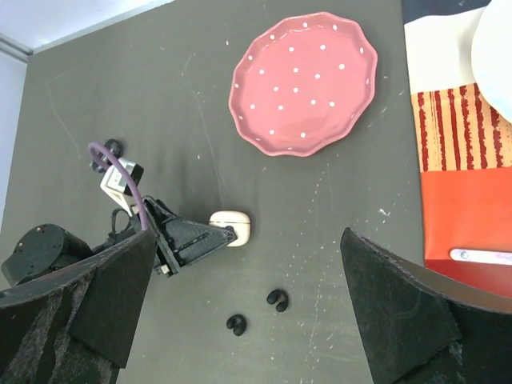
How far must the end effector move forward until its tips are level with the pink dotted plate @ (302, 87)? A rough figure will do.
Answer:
29 centimetres
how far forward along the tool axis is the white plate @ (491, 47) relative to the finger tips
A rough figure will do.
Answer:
23 centimetres
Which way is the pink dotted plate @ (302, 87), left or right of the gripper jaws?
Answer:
right
